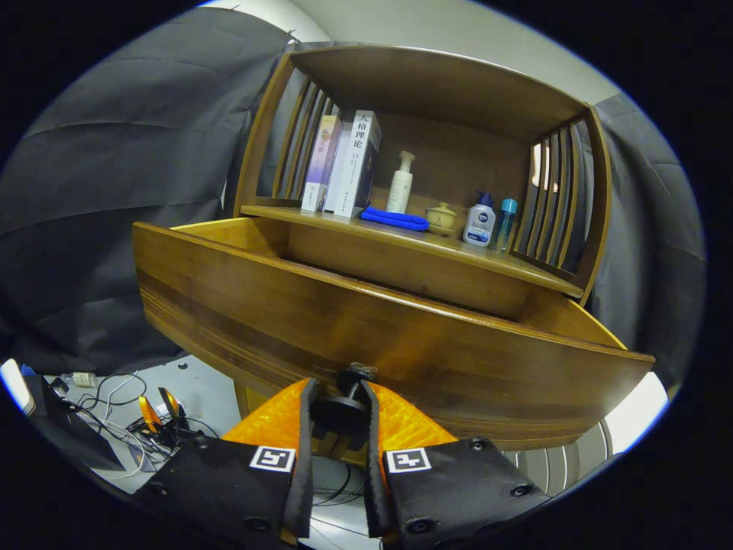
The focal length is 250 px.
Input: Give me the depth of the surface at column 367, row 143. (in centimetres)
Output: Maybe 41.4 cm.
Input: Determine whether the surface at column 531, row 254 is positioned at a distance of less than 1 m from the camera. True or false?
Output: True.
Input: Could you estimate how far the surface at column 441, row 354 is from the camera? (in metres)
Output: It's roughly 0.131 m from the lens.
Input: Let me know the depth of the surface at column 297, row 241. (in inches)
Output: It's 17.8 in away.
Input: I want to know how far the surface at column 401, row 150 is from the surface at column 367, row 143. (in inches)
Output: My estimate is 7.9 in.
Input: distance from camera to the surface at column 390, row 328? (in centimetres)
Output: That's 13.4 cm.
